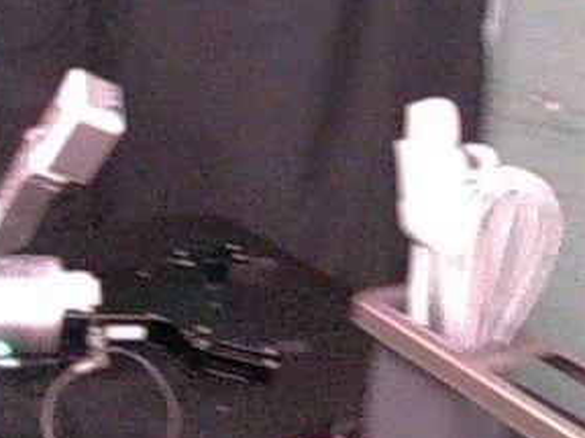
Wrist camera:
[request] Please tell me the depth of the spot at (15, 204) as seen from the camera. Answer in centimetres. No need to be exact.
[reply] about 40 centimetres
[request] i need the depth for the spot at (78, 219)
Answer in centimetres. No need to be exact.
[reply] about 93 centimetres
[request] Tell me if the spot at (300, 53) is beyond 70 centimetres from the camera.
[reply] yep
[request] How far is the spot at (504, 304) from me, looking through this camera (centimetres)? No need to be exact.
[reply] about 39 centimetres
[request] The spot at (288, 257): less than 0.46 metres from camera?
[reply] nope
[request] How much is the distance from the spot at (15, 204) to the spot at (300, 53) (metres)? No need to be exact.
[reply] about 0.61 metres
